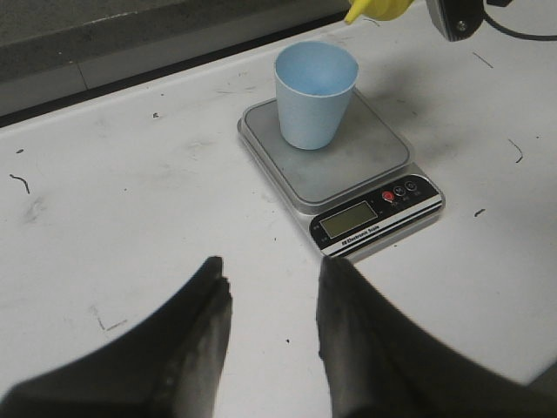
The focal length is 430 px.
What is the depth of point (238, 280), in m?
0.39
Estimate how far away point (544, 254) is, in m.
0.42
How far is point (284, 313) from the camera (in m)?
0.37
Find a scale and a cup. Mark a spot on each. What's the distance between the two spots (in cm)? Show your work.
Scale: at (357, 193), depth ≈ 42.0 cm
Cup: at (316, 73), depth ≈ 42.1 cm
Gap across the image ≈ 12.5 cm
Depth gap = 42.1 − 42.0 = 0.1 cm
Distance = √(gap across the image² + depth gap²) = √(12.5² + 0.1²) = 12.5 cm
